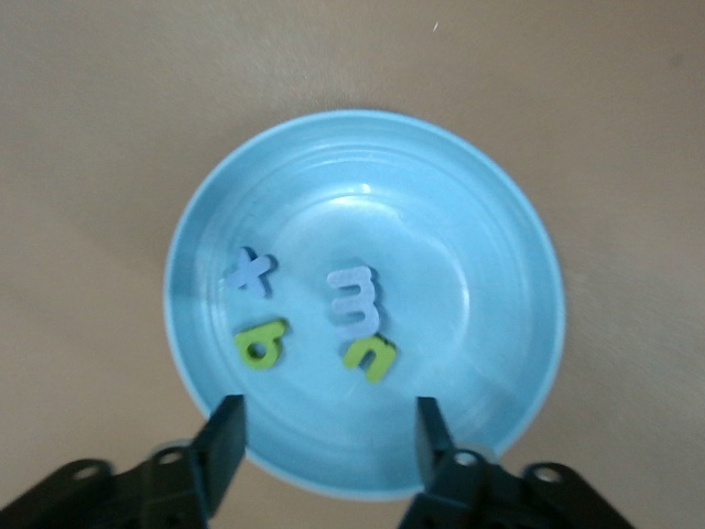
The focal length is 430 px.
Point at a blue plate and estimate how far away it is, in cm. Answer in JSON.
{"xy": [342, 190], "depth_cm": 22.1}
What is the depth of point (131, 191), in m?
0.246
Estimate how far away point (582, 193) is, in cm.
21.0
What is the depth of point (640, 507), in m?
0.236
